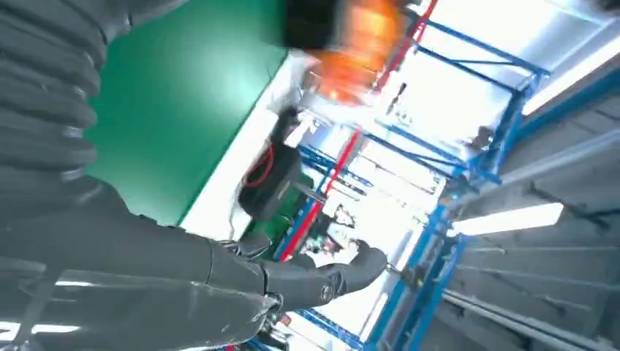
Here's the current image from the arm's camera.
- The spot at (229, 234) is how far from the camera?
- roughly 48.0 inches
